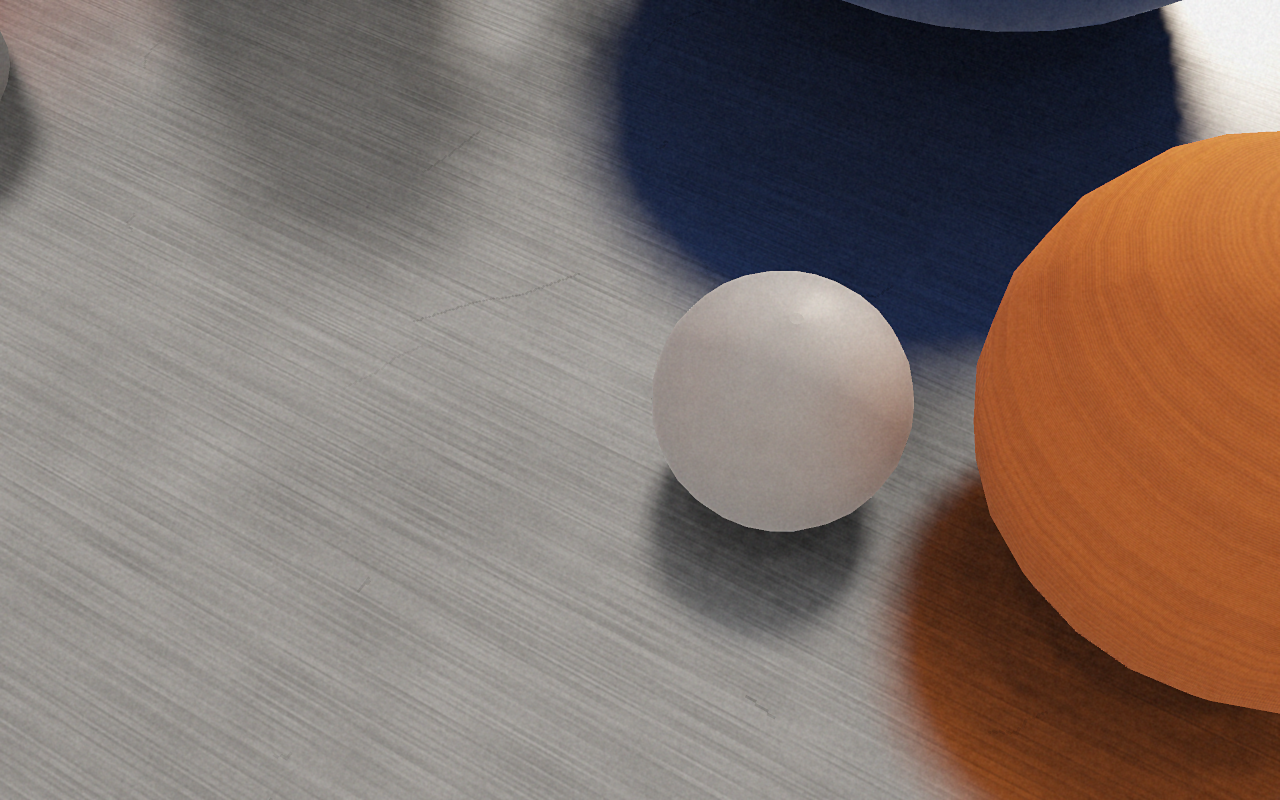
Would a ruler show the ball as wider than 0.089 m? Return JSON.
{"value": false}
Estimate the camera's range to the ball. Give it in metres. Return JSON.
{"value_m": 0.183}
